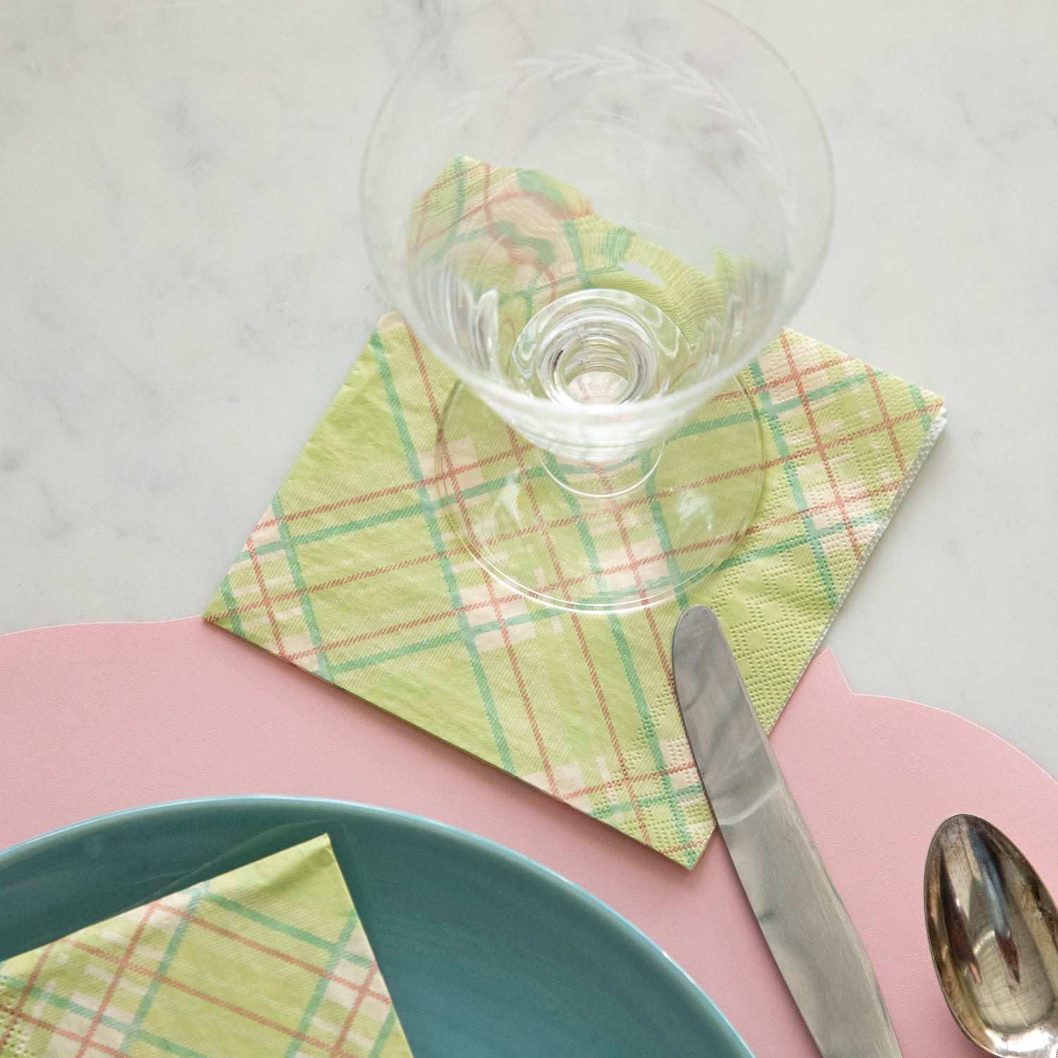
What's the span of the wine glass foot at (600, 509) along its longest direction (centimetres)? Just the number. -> 7.4
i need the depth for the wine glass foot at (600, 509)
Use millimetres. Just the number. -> 401
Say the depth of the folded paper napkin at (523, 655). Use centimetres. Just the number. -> 39.6
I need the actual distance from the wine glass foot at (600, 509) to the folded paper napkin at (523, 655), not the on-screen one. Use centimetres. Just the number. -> 3.8
